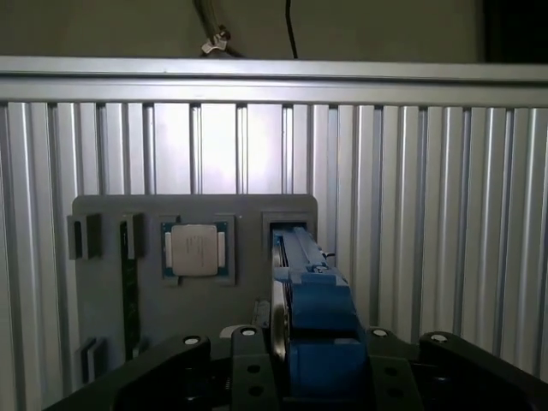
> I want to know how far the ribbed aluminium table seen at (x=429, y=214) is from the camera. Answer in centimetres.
30.4 centimetres
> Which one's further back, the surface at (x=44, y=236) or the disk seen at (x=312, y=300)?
the surface at (x=44, y=236)
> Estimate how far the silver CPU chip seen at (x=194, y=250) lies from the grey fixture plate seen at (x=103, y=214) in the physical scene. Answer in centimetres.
8.3 centimetres
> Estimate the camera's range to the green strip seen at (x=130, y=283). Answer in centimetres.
27.6 centimetres
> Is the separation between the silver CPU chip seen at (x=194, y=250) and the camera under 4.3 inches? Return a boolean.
false
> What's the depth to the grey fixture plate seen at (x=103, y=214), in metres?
0.280 metres
